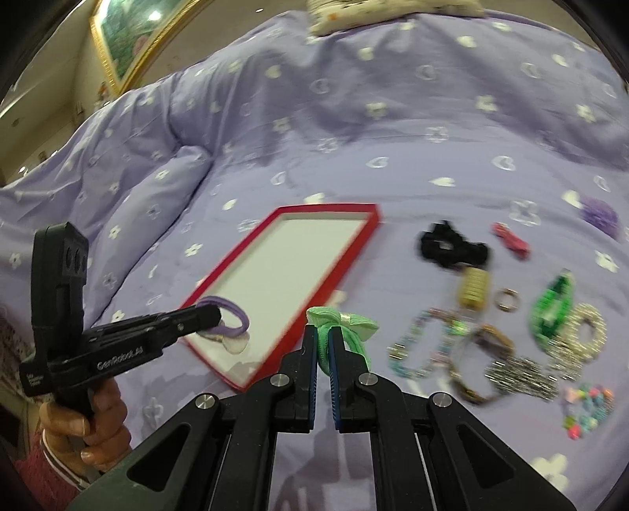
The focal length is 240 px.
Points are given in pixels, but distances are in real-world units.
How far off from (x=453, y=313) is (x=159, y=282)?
538 millimetres

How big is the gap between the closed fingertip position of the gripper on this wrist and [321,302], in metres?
0.121

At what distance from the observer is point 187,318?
163 millimetres

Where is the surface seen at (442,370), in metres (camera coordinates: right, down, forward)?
(0.099, 0.082, 0.165)

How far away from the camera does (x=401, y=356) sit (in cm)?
18.8

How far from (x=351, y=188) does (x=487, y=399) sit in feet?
1.257

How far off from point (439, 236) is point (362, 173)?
230 mm

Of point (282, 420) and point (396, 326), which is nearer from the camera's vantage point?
point (282, 420)

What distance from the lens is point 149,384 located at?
0.734 ft

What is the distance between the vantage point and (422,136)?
1.313 feet

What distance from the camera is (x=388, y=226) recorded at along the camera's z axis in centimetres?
32.0

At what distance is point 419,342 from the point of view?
0.192m

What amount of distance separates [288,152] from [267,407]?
0.574 meters

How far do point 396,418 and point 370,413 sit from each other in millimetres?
10

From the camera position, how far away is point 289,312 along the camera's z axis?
10.83 inches

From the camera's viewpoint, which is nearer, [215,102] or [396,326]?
[396,326]

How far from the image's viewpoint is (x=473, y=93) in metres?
0.314

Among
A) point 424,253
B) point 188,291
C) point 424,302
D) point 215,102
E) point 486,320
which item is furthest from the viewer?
point 215,102

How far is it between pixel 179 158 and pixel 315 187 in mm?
564

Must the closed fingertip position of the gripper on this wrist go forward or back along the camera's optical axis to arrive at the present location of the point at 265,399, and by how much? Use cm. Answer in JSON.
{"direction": "back", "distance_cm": 6.0}

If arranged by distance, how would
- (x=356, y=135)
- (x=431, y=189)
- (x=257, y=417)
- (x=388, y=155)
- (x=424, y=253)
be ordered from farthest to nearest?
(x=356, y=135) → (x=388, y=155) → (x=431, y=189) → (x=424, y=253) → (x=257, y=417)

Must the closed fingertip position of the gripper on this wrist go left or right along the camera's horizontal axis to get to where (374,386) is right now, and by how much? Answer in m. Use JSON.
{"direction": "right", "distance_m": 0.018}

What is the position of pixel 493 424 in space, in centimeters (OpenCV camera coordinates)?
(12.7, 11.3, 11.4)

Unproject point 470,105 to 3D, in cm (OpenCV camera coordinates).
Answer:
(30.4, -33.0, 33.1)

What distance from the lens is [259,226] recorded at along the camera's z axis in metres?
0.426

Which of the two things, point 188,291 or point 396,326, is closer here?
point 396,326

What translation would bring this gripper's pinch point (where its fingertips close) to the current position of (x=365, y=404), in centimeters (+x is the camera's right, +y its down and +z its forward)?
(1.5, 0.9, -5.8)
